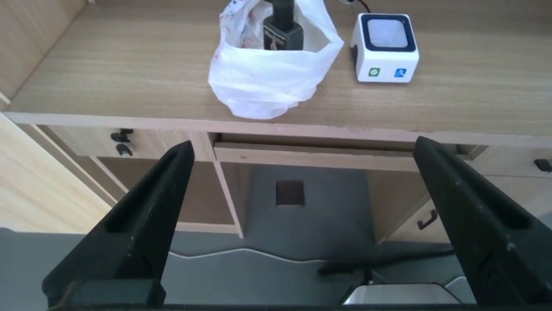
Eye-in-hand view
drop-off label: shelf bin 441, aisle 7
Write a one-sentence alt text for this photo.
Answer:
A robot's view of a light wooden desk holding a white plastic bag and a small white box-shaped device, with dark gripper fingers in the foreground.
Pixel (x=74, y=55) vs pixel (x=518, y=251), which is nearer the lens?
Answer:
Pixel (x=518, y=251) is closer to the camera.
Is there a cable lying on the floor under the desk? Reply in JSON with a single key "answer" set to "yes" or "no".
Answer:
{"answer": "yes"}
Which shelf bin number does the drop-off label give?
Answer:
Shelf bin 441
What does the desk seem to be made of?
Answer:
The desk seems to be made of light-coloured wood or a wood-look board.
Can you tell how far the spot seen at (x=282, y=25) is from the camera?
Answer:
16.2 in or so.
